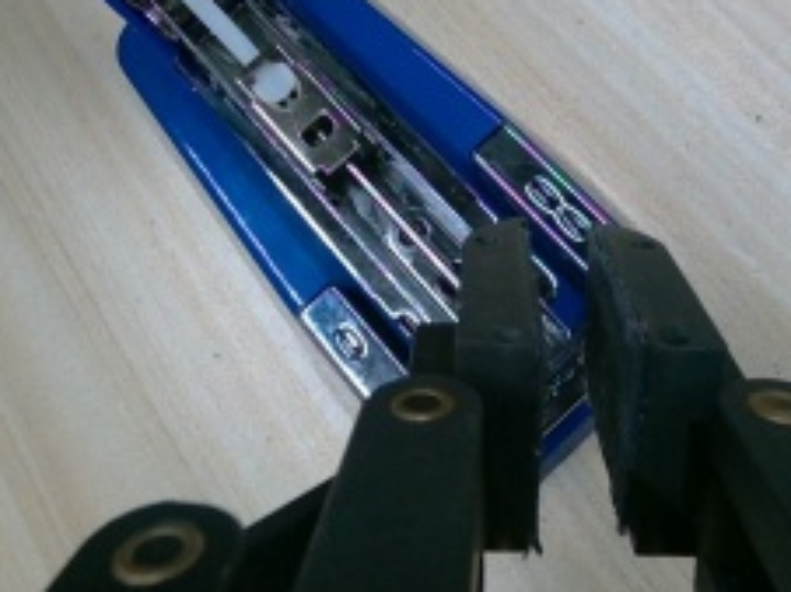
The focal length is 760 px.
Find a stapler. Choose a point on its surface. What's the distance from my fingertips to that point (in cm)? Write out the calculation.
Where the fingertips would meet: at (552, 285), depth: about 11.2 cm
Stapler: at (355, 162), depth: about 14.3 cm
Forward = object depth - fingertip depth = 14.3 - 11.2 = 3.1 cm
Right of the fingertips: about -3.5 cm
Down from the fingertips: about -2.1 cm
Distance = sqrt(forward^2 + right^2 + down^2) = sqrt(3.1^2 + (-3.5)^2 + (-2.1)^2) = 5.1 cm
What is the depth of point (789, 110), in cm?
14.9
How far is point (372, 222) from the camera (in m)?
0.142
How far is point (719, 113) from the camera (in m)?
0.151
